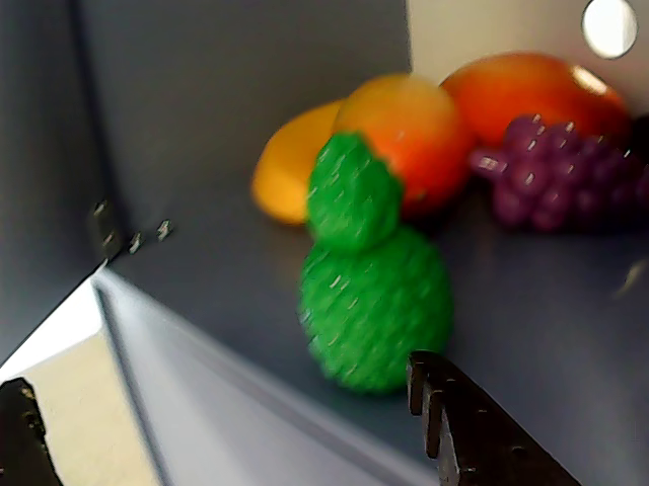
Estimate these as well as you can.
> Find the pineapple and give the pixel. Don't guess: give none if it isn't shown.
(370,295)
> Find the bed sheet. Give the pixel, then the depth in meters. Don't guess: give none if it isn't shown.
none
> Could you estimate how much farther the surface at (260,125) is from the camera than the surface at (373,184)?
0.175 metres
